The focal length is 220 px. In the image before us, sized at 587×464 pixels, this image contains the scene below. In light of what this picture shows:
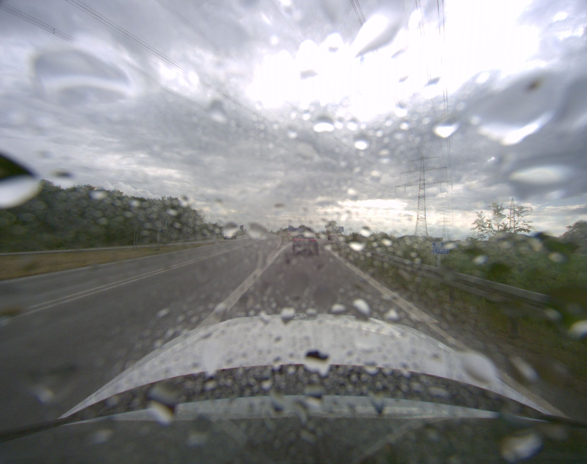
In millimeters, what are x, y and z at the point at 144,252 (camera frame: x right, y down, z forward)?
(-11740, 1687, 16847)

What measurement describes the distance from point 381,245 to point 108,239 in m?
44.5

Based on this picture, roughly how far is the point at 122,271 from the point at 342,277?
343 inches

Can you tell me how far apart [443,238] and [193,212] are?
65.2 meters

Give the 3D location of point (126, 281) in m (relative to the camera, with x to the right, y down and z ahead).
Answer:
(-5.51, 1.61, 7.05)

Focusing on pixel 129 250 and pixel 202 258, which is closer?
pixel 202 258

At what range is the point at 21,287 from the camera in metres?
6.30

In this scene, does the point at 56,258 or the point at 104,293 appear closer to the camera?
the point at 104,293

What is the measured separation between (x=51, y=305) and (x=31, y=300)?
0.86 meters

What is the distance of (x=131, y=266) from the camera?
398 inches

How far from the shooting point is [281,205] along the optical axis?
167 ft

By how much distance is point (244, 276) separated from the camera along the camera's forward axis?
7.46m

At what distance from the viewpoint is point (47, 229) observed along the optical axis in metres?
74.9

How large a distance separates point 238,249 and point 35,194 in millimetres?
105385

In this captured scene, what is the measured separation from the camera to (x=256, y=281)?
668cm

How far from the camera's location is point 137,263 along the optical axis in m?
10.8

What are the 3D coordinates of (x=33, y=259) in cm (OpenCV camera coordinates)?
(-1605, 173, 1335)

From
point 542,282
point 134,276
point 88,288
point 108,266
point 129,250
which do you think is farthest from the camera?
point 129,250

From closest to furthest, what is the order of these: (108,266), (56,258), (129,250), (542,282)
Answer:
(542,282)
(108,266)
(56,258)
(129,250)

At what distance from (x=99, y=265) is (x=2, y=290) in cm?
462

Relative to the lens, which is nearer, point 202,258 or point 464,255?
point 464,255

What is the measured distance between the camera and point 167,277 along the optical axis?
23.8 ft

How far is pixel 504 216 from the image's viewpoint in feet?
23.2
